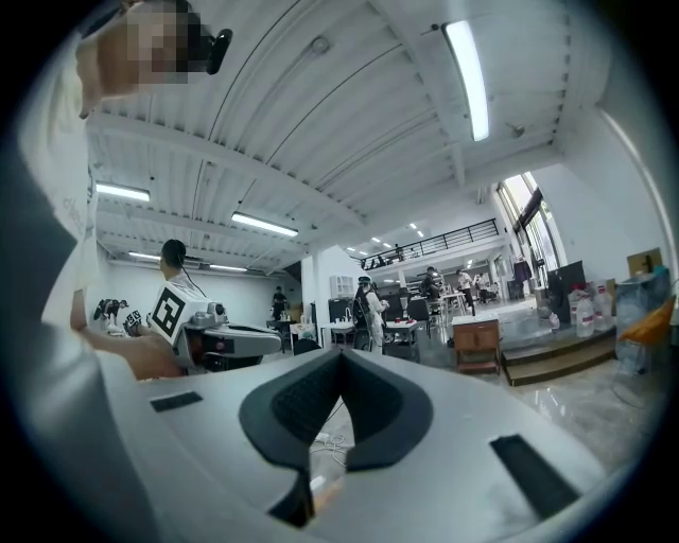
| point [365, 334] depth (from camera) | 2.24 m |
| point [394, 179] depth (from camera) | 2.24 m |
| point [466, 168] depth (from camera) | 1.93 m |
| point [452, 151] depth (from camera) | 1.50 m |
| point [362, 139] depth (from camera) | 1.54 m |
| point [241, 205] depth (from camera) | 2.36 m |
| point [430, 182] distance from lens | 2.32 m |
